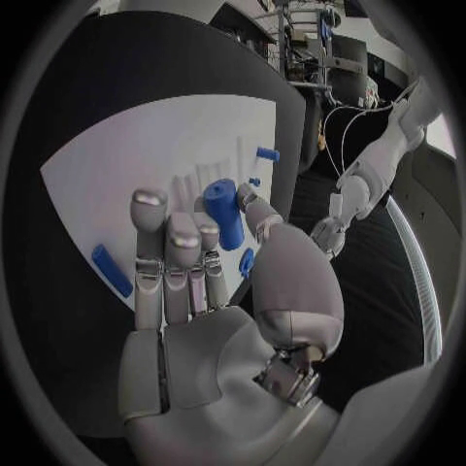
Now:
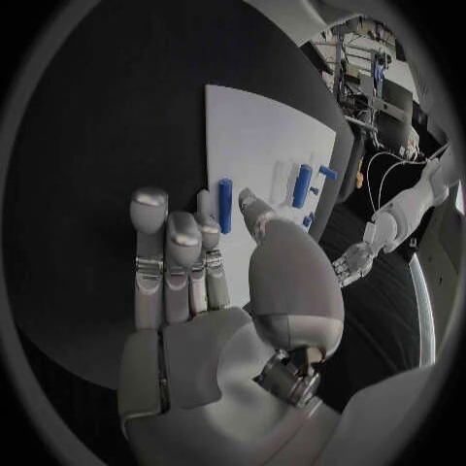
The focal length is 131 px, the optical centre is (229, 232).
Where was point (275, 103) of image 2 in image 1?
[143, 105]
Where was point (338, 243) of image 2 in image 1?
[310, 209]
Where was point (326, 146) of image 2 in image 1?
[264, 120]
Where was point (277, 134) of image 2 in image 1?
[159, 144]
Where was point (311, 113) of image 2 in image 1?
[222, 87]
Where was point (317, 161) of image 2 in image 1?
[253, 143]
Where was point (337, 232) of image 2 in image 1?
[307, 199]
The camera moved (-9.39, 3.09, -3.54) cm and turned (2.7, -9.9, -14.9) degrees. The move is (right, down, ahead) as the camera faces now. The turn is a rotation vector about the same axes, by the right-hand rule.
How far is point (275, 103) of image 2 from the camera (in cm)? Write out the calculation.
Same point in image 1: (143, 105)
Lens distortion: too large to triangulate
Depth by eye ≈ 12.8 cm
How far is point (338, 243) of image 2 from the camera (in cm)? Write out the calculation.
Same point in image 1: (310, 209)
Lens distortion: too large to triangulate
Depth by eye ≈ 147.6 cm
